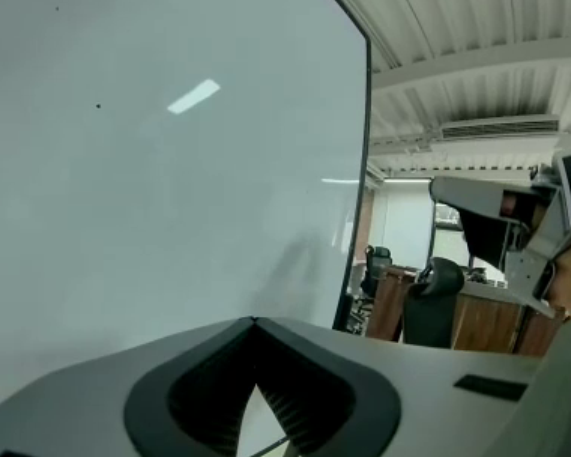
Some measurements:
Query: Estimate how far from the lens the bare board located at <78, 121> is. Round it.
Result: Roughly 4in.
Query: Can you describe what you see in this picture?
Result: A large, glossy whitish board fills the left of the view above a pale surface, with a dark gripper at the bottom edge and an office with black chairs, wooden furniture and part of a robot or machine to the right.
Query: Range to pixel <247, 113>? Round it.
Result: Roughly 9in.
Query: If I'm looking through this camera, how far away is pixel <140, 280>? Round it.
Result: Roughly 7in.
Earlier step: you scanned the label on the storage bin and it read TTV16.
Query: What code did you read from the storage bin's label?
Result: TTV16
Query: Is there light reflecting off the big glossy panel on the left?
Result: Yes, there is.
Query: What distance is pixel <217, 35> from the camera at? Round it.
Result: Roughly 7in.
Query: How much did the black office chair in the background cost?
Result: I can't tell from the photo.
